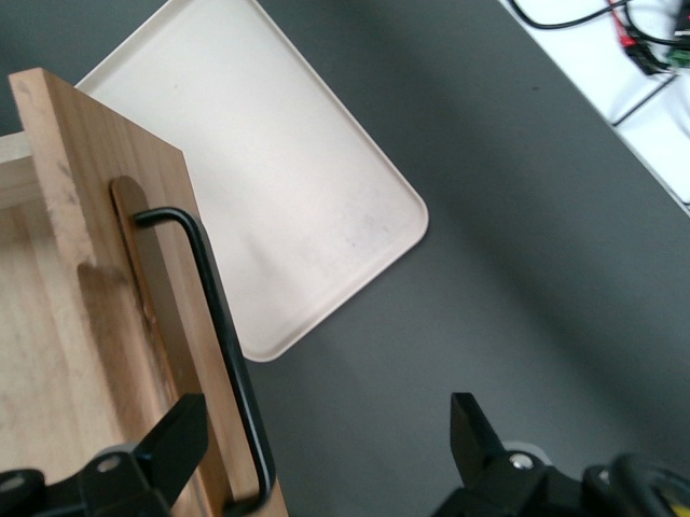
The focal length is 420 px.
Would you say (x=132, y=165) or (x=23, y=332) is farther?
(x=23, y=332)

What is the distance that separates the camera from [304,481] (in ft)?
1.632

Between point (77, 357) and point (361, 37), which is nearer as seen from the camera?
point (77, 357)

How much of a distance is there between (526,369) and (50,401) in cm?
45.2

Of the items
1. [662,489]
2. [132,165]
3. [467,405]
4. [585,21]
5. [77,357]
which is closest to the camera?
[662,489]

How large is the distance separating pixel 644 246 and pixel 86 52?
679 millimetres

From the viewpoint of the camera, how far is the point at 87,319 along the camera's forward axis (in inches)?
5.59

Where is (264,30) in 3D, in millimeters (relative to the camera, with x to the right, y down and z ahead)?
(-97, -260, 469)

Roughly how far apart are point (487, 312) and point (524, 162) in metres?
0.176

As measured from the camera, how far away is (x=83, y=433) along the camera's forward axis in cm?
22.8

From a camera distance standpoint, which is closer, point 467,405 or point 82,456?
point 467,405

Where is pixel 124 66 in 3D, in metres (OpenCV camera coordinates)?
(-0.261, -0.224, 0.477)

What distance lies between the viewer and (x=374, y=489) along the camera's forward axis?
49.4 cm

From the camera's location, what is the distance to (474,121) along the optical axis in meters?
0.466

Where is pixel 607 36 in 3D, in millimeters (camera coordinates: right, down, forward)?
(285, -247, 455)

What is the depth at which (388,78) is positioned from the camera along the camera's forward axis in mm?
467

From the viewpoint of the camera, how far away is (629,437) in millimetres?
480

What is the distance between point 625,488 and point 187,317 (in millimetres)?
185

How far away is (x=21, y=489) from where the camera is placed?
0.092 meters

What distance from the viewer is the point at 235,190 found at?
480 millimetres

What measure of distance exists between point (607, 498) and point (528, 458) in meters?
0.016

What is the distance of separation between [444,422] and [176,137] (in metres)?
0.458

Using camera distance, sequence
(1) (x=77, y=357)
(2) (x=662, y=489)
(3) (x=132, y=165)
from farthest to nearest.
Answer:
(1) (x=77, y=357)
(3) (x=132, y=165)
(2) (x=662, y=489)
